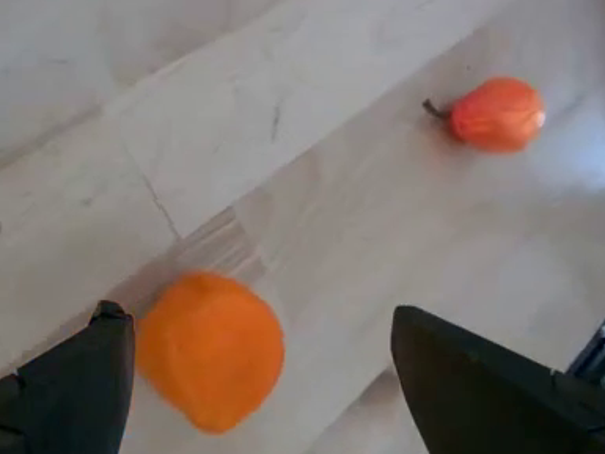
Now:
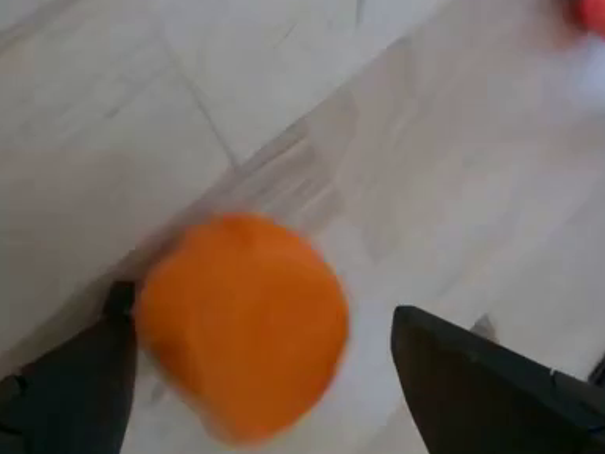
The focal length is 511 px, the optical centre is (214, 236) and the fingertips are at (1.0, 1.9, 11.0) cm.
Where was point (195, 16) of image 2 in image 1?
[152, 136]
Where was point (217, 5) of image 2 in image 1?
[168, 129]
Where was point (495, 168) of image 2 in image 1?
[394, 245]
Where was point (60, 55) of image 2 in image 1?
[54, 163]
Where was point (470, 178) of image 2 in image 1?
[373, 251]
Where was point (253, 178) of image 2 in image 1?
[193, 249]
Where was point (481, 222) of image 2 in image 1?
[385, 285]
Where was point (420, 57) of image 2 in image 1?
[324, 163]
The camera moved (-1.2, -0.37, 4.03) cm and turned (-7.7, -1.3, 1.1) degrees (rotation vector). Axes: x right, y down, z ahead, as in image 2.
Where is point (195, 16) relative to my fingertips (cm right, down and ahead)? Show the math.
Match in image 1: (152, 136)
Lens distortion: small
Without the rotation = (152, 136) rotated by (7.7, 1.3, -1.1) degrees = (159, 64)
Disparity in y = 64 - 16 = 48 px
Pixels from centre = 64 - 236 = -172 px
Depth = (focal length * move down - pixels from centre * move ahead) / disparity = (511 * (-0.37) - (-172) * 4.03) / 48 = (-189.07 - (-693.16)) / 48 = 504.09 / 48 = 10.5 cm
Right of the camera = (x - centre x) * depth / focal length = (195 - 214) * 10.5 / 511 = -0.4 cm
Down from the camera = (y - centre y) * depth / focal length = (16 - 236) * 10.5 / 511 = -4.5 cm
Offset = (right, down, depth) - fingertips = (-0.4, -4.5, 10.5) - (1.0, 1.9, 11.0) = (-1.4, -6.4, -0.5) cm
Between the fingers? no
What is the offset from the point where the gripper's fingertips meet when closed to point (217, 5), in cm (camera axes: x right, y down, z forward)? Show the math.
Match in image 1: (168, 129)
Lens distortion: small
Without the rotation = (168, 129) rotated by (7.7, 1.3, -1.1) degrees = (175, 56)
Disparity in y = 56 - 5 = 51 px
Pixels from centre = 56 - 236 = -180 px
Depth = (focal length * move down - pixels from centre * move ahead) / disparity = (511 * (-0.37) - (-180) * 4.03) / 51 = (-189.07 - (-725.4)) / 51 = 536.33 / 51 = 10.5 cm
Right of the camera = (x - centre x) * depth / focal length = (217 - 214) * 10.5 / 511 = 0.1 cm
Down from the camera = (y - centre y) * depth / focal length = (5 - 236) * 10.5 / 511 = -4.7 cm
Offset = (right, down, depth) - fingertips = (0.1, -4.7, 10.5) - (1.0, 1.9, 11.0) = (-0.9, -6.6, -0.5) cm
Between the fingers? no
